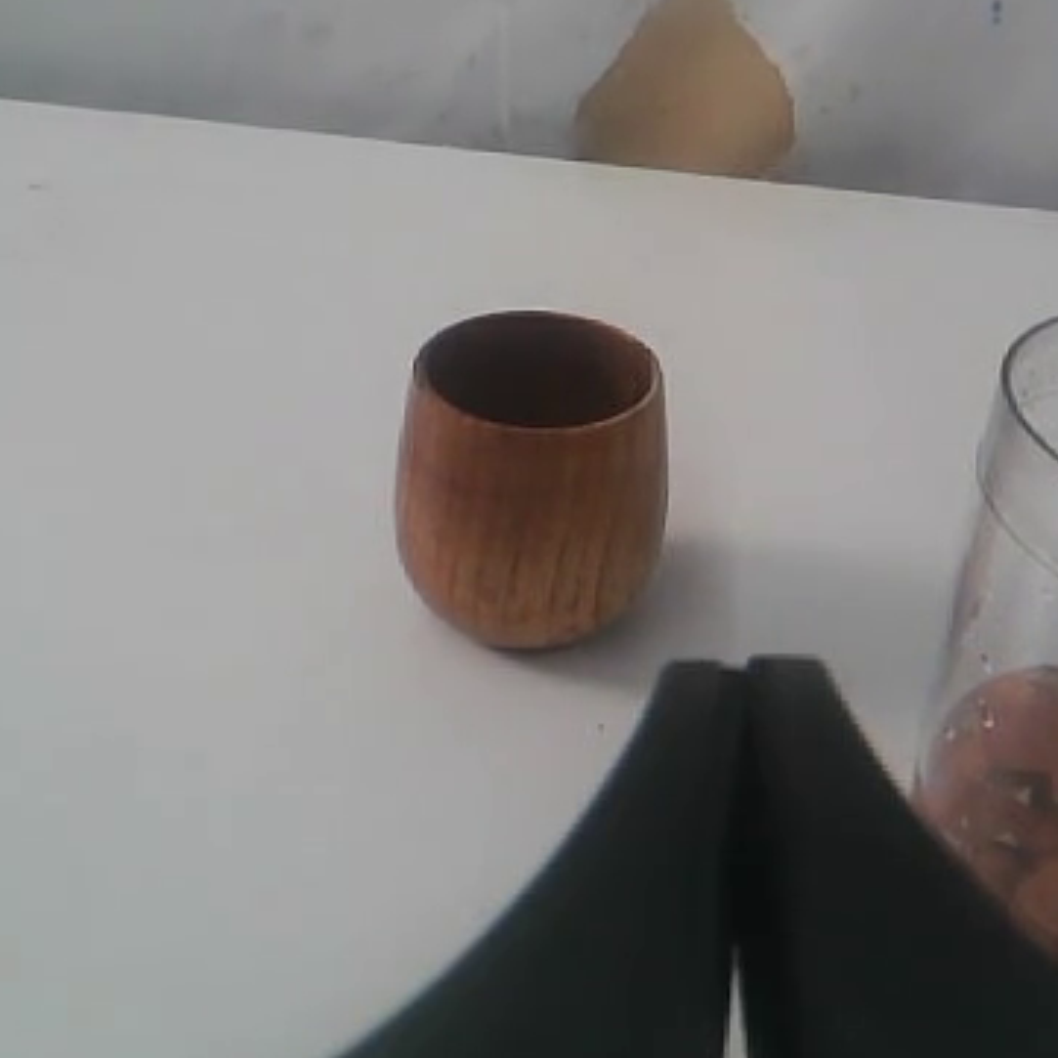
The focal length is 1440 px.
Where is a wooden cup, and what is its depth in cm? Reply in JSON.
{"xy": [531, 449], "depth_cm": 34.3}
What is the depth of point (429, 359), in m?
0.374
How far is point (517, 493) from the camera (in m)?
0.346
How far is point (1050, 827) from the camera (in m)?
0.267
